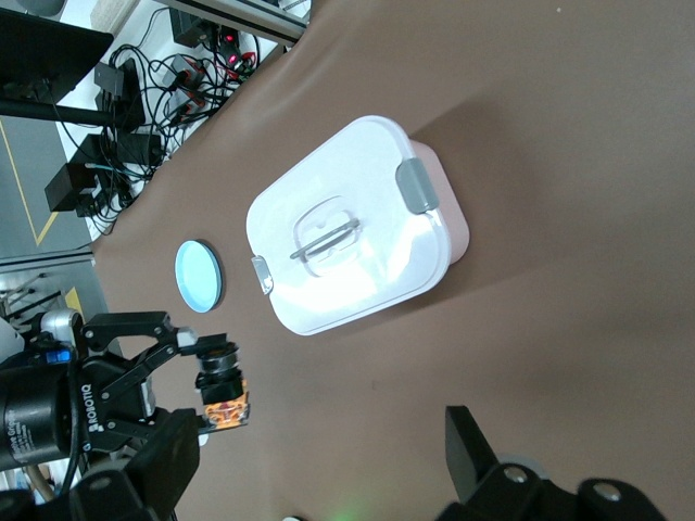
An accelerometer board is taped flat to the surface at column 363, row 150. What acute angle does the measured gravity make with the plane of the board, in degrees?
88°
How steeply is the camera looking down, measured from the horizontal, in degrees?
51°
